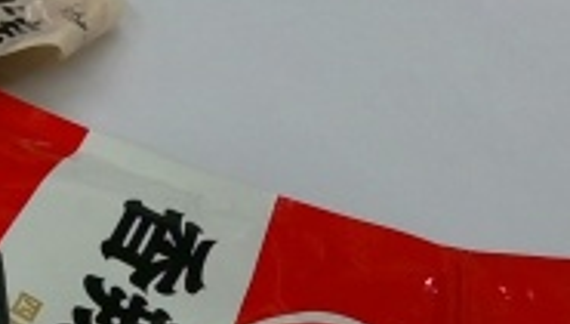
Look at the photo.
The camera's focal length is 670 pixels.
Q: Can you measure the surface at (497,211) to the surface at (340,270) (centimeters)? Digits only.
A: 6.8
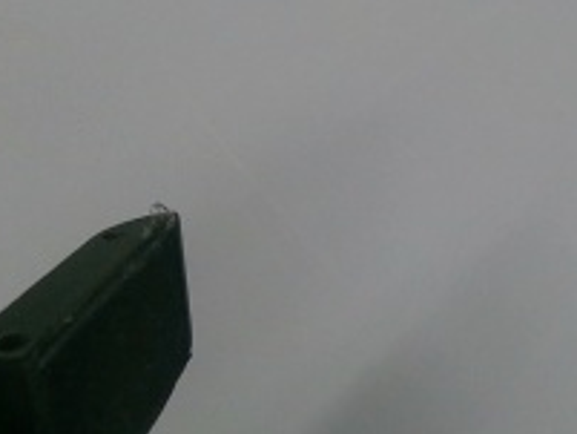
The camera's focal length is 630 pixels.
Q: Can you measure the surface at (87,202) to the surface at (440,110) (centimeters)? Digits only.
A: 11.5
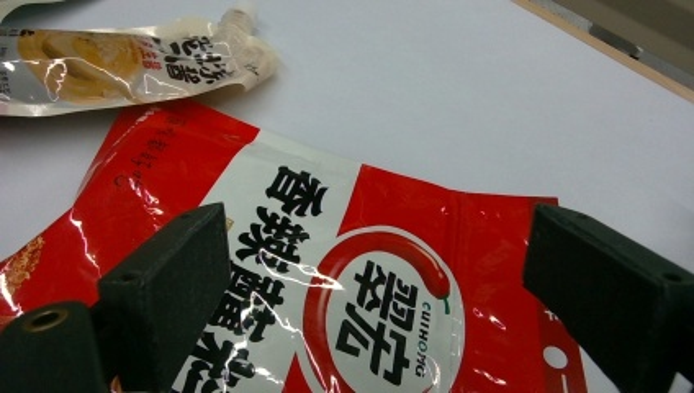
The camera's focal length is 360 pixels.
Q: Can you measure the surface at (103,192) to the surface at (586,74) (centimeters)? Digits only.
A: 37.1
